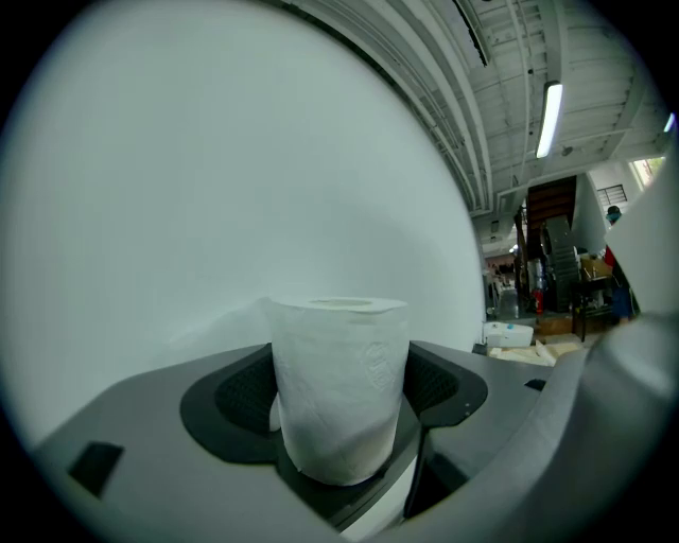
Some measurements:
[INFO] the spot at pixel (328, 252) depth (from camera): 173mm
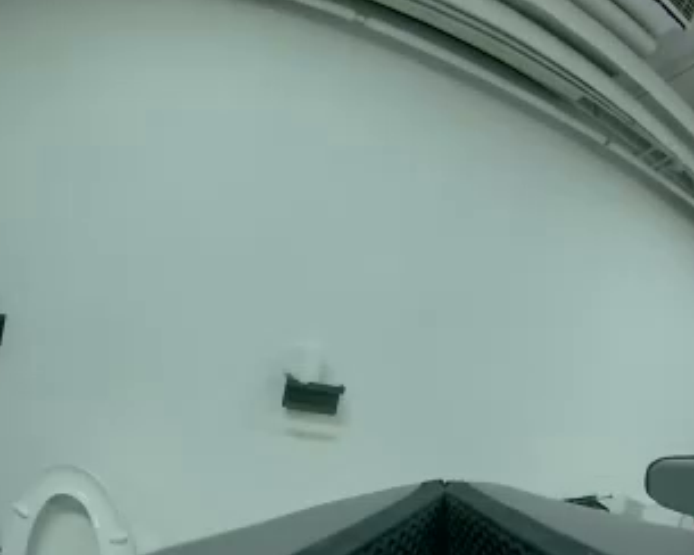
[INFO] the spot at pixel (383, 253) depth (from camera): 1231mm
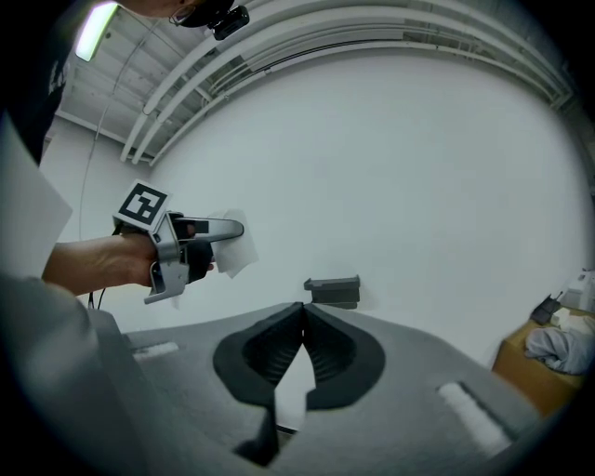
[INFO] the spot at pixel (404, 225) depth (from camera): 422mm
